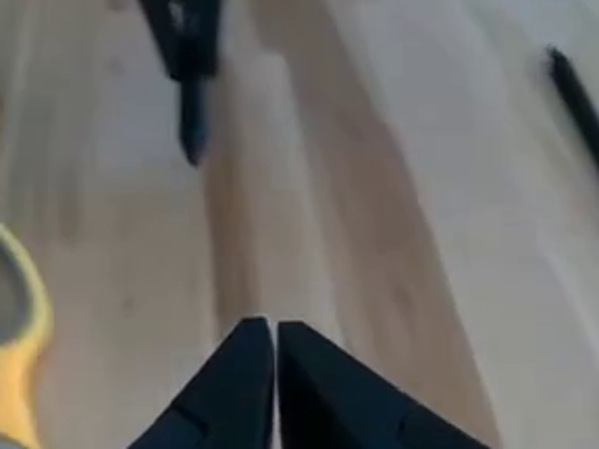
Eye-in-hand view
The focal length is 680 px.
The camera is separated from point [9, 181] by 0.263 m.
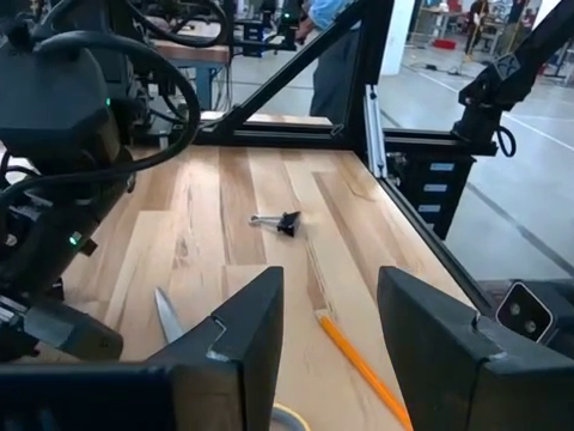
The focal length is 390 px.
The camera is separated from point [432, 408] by 0.074 m.
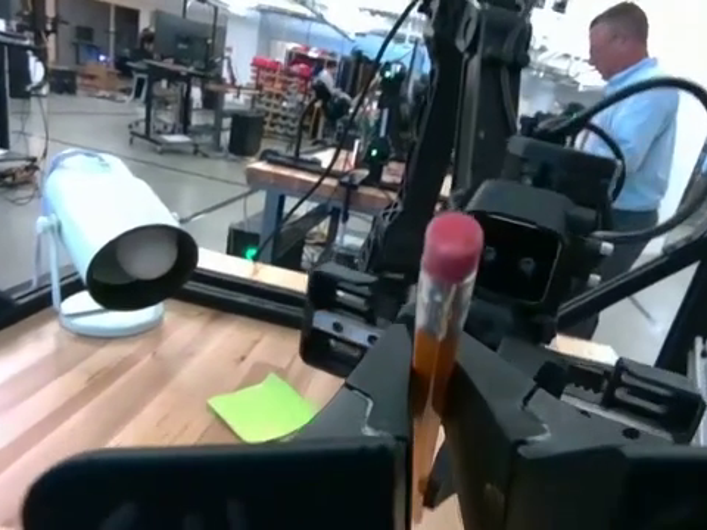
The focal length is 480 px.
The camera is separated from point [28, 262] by 2.604 m.
